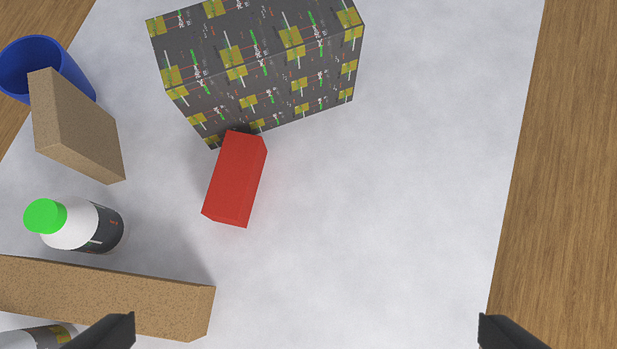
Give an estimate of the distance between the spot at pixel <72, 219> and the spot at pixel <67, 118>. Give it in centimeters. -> 9.7 cm
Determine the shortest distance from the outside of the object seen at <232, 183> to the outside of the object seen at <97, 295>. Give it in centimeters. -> 6.8 cm
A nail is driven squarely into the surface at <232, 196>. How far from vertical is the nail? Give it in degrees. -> 0°
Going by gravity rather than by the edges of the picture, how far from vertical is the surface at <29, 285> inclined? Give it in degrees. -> 90°
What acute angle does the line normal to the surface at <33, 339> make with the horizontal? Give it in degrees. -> 1°
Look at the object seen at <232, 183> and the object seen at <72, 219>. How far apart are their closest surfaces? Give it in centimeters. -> 9.5 cm
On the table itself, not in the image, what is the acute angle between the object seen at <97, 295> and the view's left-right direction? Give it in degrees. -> 9°
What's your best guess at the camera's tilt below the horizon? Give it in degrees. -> 73°
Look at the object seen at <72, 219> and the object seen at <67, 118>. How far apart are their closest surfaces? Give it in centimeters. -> 3.1 cm
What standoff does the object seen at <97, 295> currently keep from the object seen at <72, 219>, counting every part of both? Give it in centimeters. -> 1.4 cm
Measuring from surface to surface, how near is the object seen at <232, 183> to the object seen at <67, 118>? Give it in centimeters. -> 11.6 cm
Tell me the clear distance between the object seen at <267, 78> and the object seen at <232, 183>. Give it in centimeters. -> 0.4 cm
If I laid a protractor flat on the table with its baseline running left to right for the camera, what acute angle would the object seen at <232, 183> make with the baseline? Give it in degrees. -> 77°
